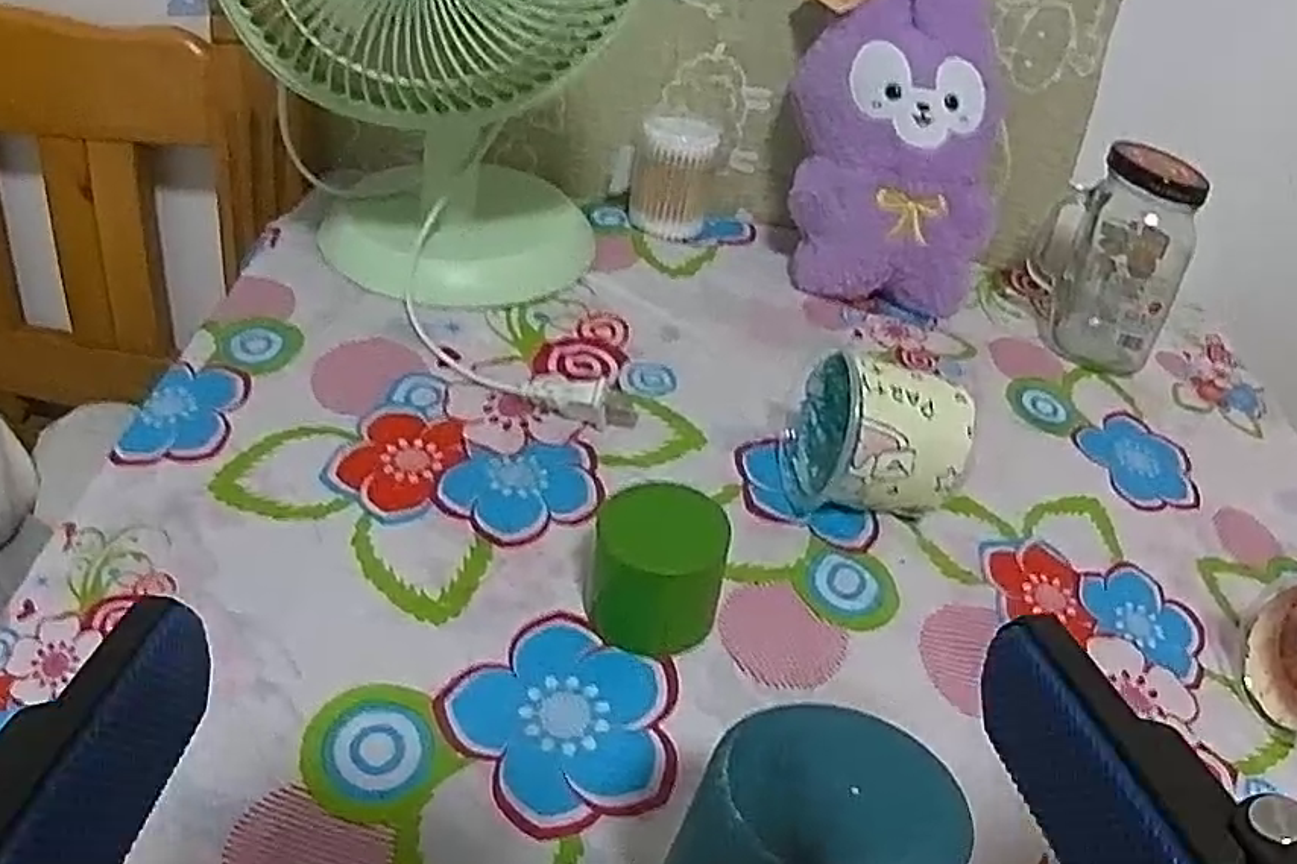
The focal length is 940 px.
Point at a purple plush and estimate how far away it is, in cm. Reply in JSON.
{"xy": [893, 138], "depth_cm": 53.8}
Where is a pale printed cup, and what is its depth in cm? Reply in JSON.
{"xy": [886, 442], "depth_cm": 38.2}
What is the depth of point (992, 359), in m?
0.55
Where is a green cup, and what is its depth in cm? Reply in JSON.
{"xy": [661, 567], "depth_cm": 31.6}
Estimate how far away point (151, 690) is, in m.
0.09
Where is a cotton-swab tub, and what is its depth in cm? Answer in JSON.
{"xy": [676, 176], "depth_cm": 60.8}
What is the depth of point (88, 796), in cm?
7.5
